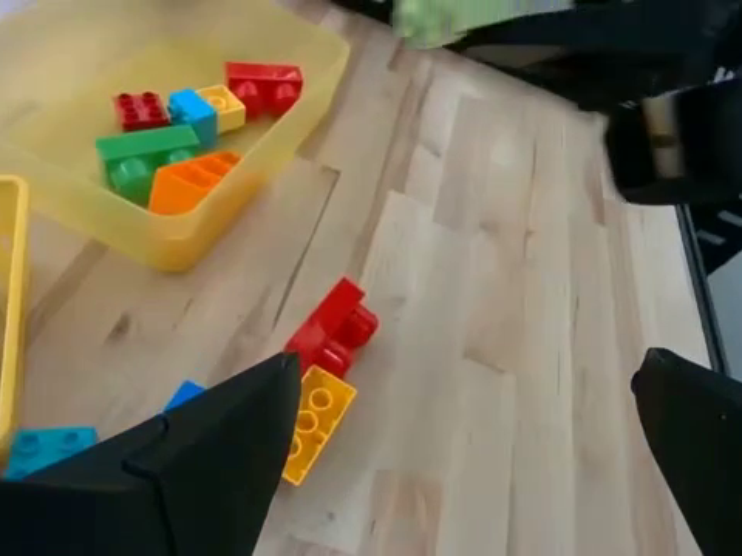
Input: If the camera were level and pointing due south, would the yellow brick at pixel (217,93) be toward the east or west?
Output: East.
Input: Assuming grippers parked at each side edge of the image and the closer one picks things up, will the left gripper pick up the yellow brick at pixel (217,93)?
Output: Yes.
